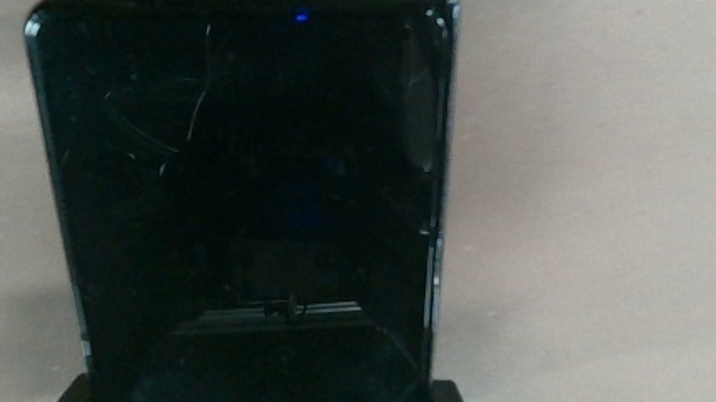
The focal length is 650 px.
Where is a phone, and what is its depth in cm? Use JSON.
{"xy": [246, 139], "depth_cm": 11.0}
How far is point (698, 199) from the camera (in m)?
0.15
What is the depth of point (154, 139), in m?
0.11
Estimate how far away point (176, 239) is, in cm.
11.7
